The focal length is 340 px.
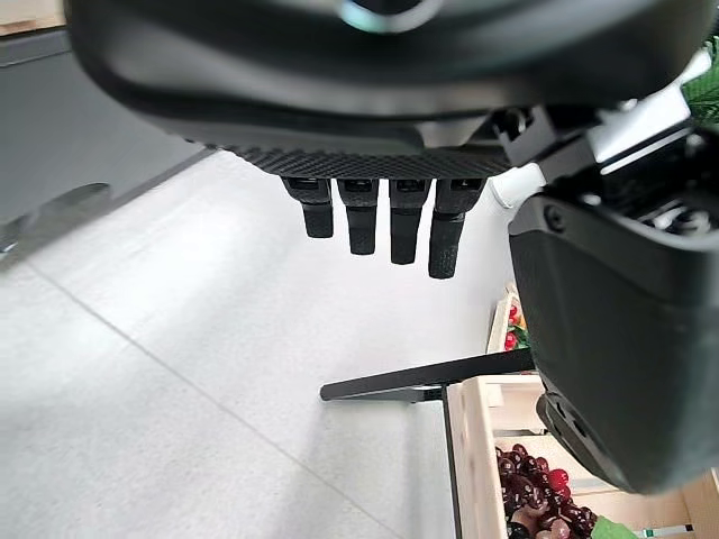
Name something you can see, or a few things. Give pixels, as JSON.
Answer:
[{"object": "dark grapes", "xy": [538, 505]}]

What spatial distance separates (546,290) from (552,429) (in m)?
0.053

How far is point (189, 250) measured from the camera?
614 mm

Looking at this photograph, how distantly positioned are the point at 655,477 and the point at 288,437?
65.5 centimetres

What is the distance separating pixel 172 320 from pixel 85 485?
0.785 ft

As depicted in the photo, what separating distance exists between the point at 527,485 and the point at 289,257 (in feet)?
1.964

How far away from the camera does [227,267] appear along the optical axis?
0.655 meters

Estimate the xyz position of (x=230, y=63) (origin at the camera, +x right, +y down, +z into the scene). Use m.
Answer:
(-0.020, -0.031, 0.047)

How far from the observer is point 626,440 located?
70 millimetres

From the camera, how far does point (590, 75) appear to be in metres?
0.045

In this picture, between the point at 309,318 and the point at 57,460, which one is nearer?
the point at 57,460

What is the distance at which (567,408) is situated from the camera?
0.281 feet

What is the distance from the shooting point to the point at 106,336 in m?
0.493

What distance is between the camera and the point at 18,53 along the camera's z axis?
0.638ft

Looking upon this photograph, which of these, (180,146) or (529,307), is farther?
(180,146)

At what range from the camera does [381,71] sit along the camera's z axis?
0.048 m

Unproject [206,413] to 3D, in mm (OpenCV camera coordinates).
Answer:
(-275, 212, 552)

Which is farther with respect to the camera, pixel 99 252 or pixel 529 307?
pixel 99 252
